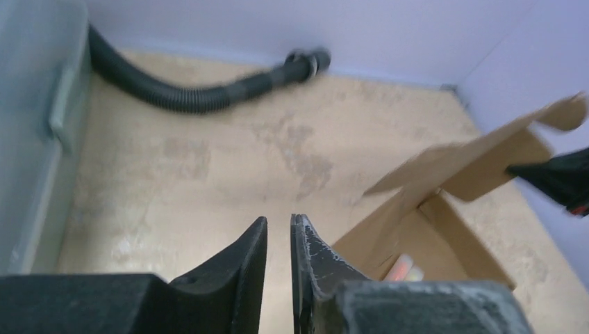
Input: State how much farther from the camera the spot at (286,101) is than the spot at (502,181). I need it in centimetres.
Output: by 19.0 centimetres
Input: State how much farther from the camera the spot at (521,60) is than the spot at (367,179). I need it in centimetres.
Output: by 18.9 centimetres
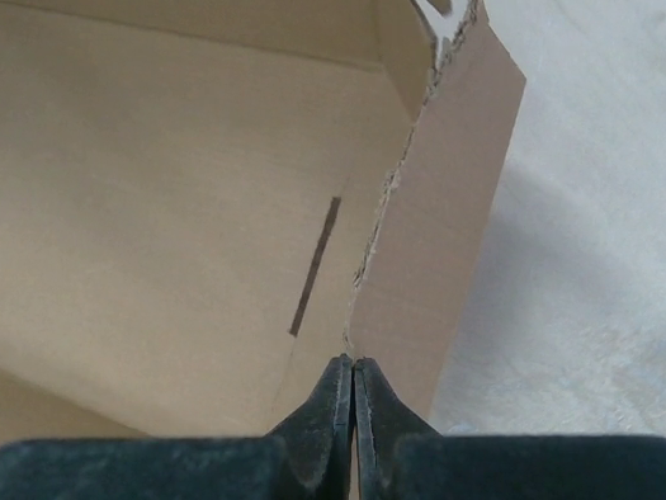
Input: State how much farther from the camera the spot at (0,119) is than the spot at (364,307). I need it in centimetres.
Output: by 14.3 centimetres
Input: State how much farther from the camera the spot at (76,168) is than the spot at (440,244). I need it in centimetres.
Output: by 10.3 centimetres
